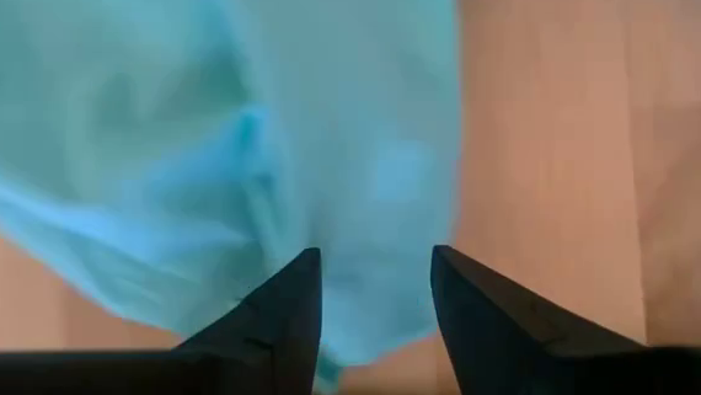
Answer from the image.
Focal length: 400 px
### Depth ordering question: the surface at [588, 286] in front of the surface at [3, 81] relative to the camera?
no

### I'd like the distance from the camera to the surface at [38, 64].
142 mm

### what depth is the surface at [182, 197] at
143 mm

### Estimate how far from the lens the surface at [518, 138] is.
168 mm

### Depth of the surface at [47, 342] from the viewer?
142 mm

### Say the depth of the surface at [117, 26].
147 mm

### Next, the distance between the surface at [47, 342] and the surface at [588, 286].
215 mm

